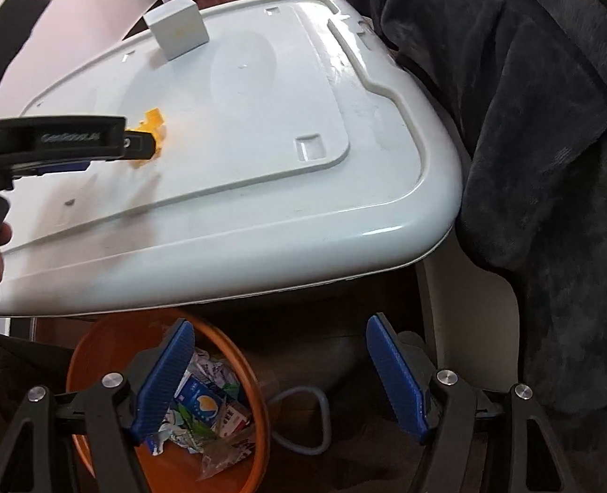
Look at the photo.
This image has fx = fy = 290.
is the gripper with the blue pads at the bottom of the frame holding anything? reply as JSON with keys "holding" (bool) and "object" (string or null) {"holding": false, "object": null}
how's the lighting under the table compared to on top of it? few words Darker underneath, brighter on top
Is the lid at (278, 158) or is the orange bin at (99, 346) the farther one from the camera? The orange bin, I'd say.
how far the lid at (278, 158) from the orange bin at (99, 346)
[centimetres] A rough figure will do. Looks like 29 centimetres.
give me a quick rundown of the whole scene A white plastic surface with a rounded edge fills the upper part of the view, with a small white box and a yellow-orange item on it and a dark gripper arm reaching in from the left. Below it, an orange bin holds crumpled wrappers and packets, with a pale loop of tube or cord on the dark floor beside it. Dark grey fabric hangs down the right side, and two blue-padded gripper fingers are open at the bottom.
